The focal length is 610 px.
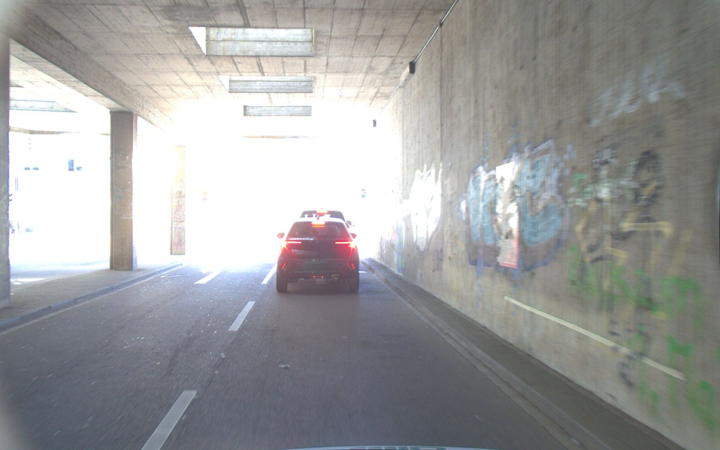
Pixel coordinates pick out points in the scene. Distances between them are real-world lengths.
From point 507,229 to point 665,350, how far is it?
134 inches

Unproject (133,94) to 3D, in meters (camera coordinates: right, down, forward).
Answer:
(-6.20, -3.21, 16.12)

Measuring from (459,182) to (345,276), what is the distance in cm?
375

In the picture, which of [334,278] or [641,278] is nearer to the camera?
[641,278]

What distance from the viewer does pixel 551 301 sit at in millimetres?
6135

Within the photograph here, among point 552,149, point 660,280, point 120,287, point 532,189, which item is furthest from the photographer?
point 120,287

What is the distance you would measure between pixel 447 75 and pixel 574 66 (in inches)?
211

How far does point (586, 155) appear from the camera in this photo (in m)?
5.41

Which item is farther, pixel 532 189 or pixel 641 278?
pixel 532 189

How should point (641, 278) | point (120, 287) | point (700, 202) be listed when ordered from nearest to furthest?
point (700, 202) < point (641, 278) < point (120, 287)

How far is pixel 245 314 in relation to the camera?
385 inches

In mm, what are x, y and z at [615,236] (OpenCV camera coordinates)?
(2019, 115, 4890)

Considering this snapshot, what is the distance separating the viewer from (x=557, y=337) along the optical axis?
602 cm

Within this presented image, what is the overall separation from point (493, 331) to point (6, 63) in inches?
326

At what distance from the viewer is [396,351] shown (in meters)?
7.16

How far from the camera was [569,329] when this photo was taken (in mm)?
5662

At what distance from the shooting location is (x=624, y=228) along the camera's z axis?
4.76 m

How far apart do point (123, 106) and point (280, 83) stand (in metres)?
4.19

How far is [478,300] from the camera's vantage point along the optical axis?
880 centimetres

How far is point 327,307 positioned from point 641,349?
672 cm

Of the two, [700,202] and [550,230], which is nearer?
[700,202]

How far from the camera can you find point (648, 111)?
14.5 feet

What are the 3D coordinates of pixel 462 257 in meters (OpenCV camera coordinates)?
(1.56, 0.55, 9.74)
